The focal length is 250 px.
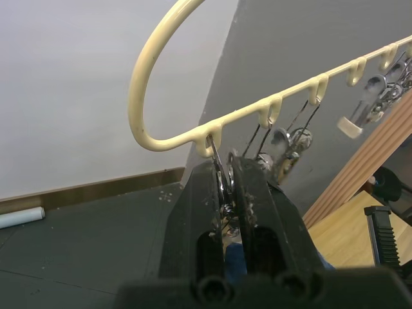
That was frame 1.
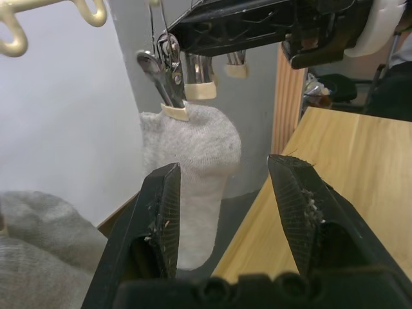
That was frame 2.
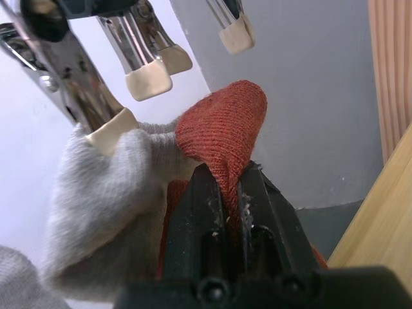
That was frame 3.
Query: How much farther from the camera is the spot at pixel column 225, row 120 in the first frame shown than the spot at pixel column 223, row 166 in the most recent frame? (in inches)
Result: 1.2
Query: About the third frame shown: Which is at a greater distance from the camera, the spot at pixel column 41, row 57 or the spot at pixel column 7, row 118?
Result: spot at pixel column 7, row 118
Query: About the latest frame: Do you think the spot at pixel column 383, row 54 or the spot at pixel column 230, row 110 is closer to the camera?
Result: spot at pixel column 230, row 110
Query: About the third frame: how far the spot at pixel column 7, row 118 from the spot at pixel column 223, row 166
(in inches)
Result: 31.2
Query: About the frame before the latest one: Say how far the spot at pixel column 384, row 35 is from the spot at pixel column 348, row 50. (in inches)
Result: 0.6
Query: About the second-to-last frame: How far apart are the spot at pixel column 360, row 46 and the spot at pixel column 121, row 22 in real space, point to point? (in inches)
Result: 33.2
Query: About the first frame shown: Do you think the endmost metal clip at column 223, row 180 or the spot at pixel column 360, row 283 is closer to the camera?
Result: spot at pixel column 360, row 283
